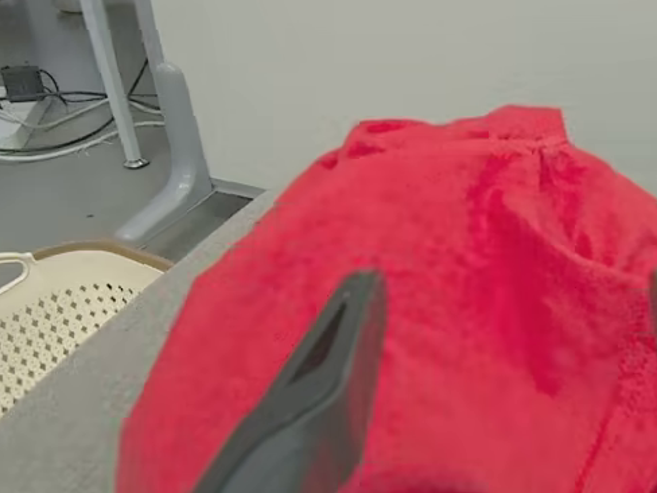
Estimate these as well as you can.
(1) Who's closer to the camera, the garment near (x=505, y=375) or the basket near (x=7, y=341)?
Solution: the garment
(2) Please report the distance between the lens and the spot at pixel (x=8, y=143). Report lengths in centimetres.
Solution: 134.2 cm
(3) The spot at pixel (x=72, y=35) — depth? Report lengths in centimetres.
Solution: 183.2 cm
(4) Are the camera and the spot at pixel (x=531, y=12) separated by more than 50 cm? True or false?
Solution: true
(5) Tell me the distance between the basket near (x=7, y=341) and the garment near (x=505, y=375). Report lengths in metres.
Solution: 0.690 m
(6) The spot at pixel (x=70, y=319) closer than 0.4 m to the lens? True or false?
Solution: false
